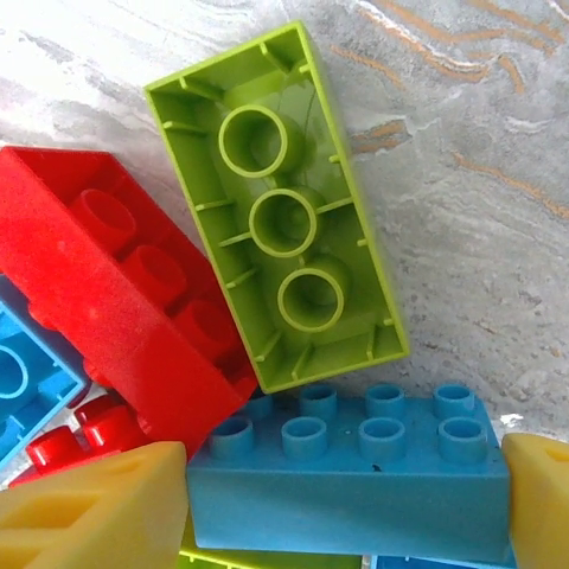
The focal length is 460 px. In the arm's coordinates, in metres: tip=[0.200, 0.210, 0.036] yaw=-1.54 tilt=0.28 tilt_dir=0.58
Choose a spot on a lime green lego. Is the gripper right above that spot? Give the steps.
Lime green lego: at (250, 127)
Spot straight below the gripper: (343, 460)
Gap right in the picture ≈ -0.020 m
Gap up in the picture ≈ 0.067 m
Picture right, in the arm's axes = (cos(yaw), sin(yaw)) = (cos(-1.54), sin(-1.54)) = (0.031, -1.000)
Picture up, in the arm's axes = (-sin(yaw), cos(yaw)) = (1.000, 0.031)
Move = gap right * picture right + gap up * picture up = -0.020 * (0.031, -1.000) + 0.067 * (1.000, 0.031) = (0.066, 0.022) m
New position = tip + move = (0.200, 0.210) + (0.066, 0.022) = (0.266, 0.232) m
Distance to move = sqrt(0.066^2 + 0.022^2) = 0.070 m
Lined up (within 0.02 m)? 0.070 >= 0.02, so no
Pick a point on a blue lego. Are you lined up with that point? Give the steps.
Blue lego: at (382, 473)
Spot straight below the gripper: (343, 460)
Gap right in the picture ≈ 0.008 m
Gap up in the picture ≈ 0.003 m
Picture right, in the arm's axes = (cos(yaw), sin(yaw)) = (cos(-1.54), sin(-1.54)) = (0.031, -1.000)
Picture up, in the arm's axes = (-sin(yaw), cos(yaw)) = (1.000, 0.031)
Move = gap right * picture right + gap up * picture up = 0.008 * (0.031, -1.000) + 0.003 * (1.000, 0.031) = (0.003, -0.008) m
New position = tip + move = (0.200, 0.210) + (0.003, -0.008) = (0.203, 0.202) m
Distance to move = sqrt(0.003^2 + (-0.008)^2) = 0.009 m
Lined up (within 0.02 m)? 0.009 < 0.02, so yes
